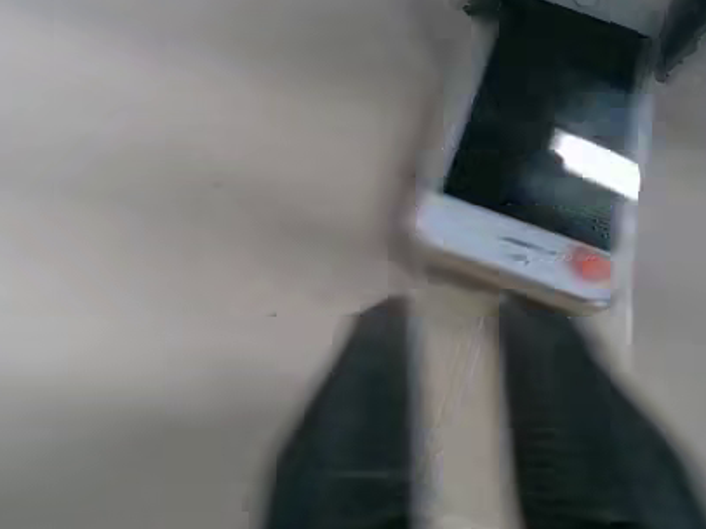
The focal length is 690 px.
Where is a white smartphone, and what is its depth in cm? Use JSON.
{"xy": [529, 197], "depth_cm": 17.9}
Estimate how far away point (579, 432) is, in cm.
6.9
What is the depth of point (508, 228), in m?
0.173
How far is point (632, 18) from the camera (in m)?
0.220
